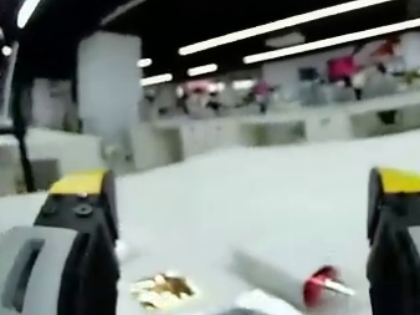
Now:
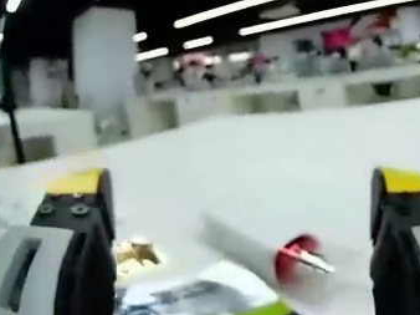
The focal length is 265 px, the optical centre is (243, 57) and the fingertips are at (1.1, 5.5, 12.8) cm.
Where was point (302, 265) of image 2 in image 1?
[327, 291]
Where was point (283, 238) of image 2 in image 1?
[309, 269]
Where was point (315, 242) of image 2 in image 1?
[336, 270]
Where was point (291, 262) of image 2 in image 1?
[317, 289]
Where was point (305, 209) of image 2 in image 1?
[319, 240]
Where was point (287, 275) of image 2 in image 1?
[314, 300]
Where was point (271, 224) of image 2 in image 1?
[292, 255]
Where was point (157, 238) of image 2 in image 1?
[188, 271]
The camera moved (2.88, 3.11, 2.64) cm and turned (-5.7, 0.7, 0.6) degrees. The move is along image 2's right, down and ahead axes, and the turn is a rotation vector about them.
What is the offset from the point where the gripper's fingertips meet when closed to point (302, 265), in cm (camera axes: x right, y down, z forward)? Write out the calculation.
Match in image 1: (327, 291)
Lens distortion: too large to triangulate
Depth by eye ≈ 14.0 cm
Right of the camera ≈ 4.1 cm
Down from the camera ≈ 14.7 cm
From the fingertips = (right, down, depth) - fingertips = (4.1, 14.7, 14.0) - (1.1, 5.5, 12.8) = (3.0, 9.2, 1.2) cm
Between the fingers? no
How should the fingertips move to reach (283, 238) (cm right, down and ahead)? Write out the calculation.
Match in image 1: (309, 269)
Lens distortion: too large to triangulate
Depth by eye ≈ 17.3 cm
Right of the camera ≈ 3.2 cm
Down from the camera ≈ 14.4 cm
From the fingertips = (right, down, depth) - fingertips = (3.2, 14.4, 17.3) - (1.1, 5.5, 12.8) = (2.1, 8.9, 4.5) cm
Between the fingers? no
